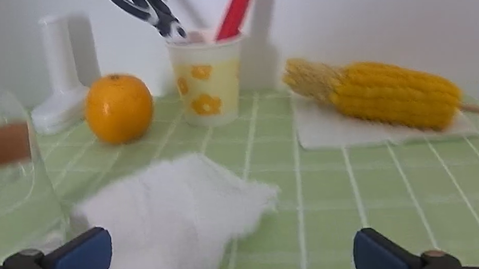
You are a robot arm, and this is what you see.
Q: Give me the depth of the green cloth. Report lengths in centimetres.
A: ~22.1 centimetres.
Q: Exceeds 3 centimetres in width: the flowered paper cup?
A: Yes.
Q: Calculate the distance from the white plastic holder at (x=62, y=108) to the green cloth at (x=454, y=196). Report lengths in centimetres.
A: ~36.2 centimetres.
